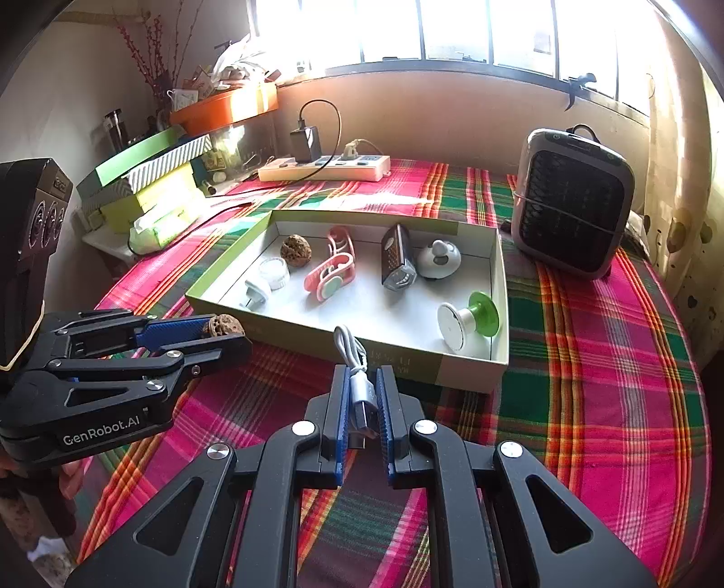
Is pixel [382, 299] nearer the camera than pixel [287, 373] is? True or false?
Answer:
False
closer one? pixel [477, 381] / pixel [564, 276]
Answer:
Pixel [477, 381]
Depth ordering question: pixel [268, 290] in front of pixel [579, 408] relative to the camera? True or false?
Answer:
False
